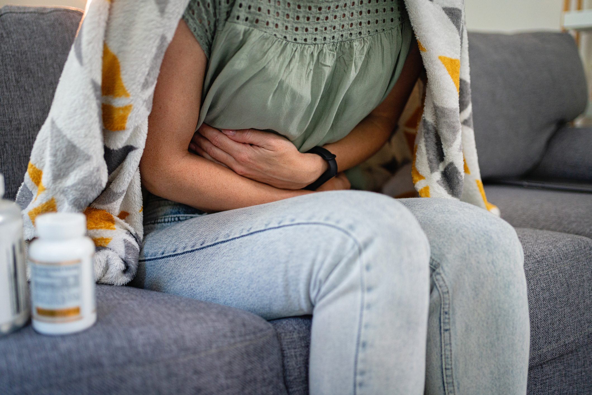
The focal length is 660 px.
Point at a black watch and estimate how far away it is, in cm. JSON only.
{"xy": [328, 170], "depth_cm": 86.4}
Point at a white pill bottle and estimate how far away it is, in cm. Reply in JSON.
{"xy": [62, 274], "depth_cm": 55.6}
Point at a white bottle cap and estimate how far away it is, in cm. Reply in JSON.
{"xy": [61, 225], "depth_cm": 55.9}
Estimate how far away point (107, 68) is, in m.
0.685
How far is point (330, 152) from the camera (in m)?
0.875
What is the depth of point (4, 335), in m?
0.576
